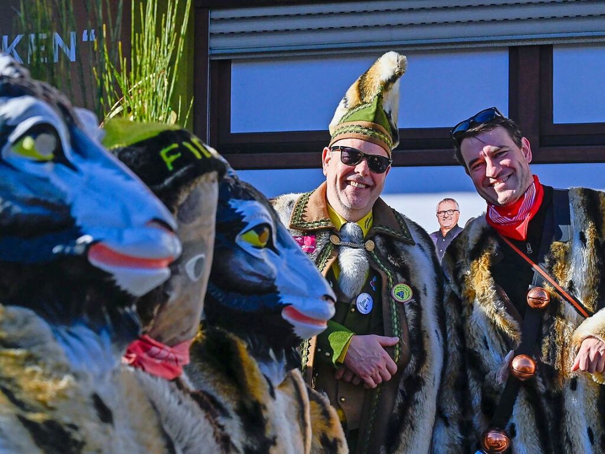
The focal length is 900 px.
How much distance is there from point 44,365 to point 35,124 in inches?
11.2

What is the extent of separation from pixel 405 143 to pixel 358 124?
73.5 inches

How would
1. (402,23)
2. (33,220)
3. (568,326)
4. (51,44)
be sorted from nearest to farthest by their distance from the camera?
(33,220) < (51,44) < (568,326) < (402,23)

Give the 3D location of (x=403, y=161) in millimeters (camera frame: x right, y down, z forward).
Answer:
(523, -337, 4645)

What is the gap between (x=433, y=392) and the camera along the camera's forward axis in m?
2.79

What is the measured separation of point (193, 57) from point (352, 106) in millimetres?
1999

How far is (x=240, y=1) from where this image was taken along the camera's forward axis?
4734 mm

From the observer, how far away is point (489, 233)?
294 cm

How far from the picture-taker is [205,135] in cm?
474

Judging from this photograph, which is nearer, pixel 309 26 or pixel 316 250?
pixel 316 250

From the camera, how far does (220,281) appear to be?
1.43m

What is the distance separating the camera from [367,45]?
4652mm

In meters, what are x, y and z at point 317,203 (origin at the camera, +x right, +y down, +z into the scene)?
(0.05, -0.08, 2.91)

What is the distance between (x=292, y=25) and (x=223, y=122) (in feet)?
2.06

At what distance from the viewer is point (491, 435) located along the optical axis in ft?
8.81

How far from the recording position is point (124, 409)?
3.73 feet

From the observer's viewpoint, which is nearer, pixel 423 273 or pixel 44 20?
pixel 44 20

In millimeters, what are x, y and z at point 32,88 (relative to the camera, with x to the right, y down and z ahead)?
(-330, -169, 1097)

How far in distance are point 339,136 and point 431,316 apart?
0.65 metres

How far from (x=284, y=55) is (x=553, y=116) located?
1.43m

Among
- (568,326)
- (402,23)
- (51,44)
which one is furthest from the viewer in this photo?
(402,23)

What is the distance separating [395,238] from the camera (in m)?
2.93
